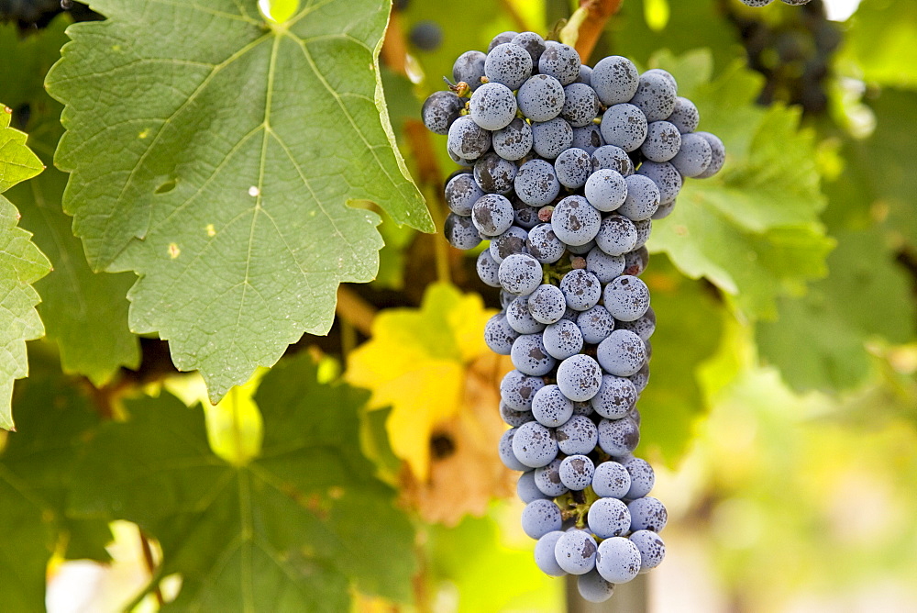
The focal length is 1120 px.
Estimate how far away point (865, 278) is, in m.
0.493
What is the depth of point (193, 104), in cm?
32.9
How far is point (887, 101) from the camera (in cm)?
51.1
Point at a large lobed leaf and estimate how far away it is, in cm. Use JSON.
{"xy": [746, 195], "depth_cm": 41.0}
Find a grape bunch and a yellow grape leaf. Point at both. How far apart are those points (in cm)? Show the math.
Grape bunch: pixel (568, 280), depth: about 29.3 cm
Yellow grape leaf: pixel (420, 366), depth: about 41.4 cm
Offset in the image plane: about 5.2 cm
Depth offset = 41.4 - 29.3 = 12.1 cm
Distance = sqrt(offset in the image plane^2 + depth offset^2) = sqrt(5.2^2 + 12.1^2) = 13.2 cm
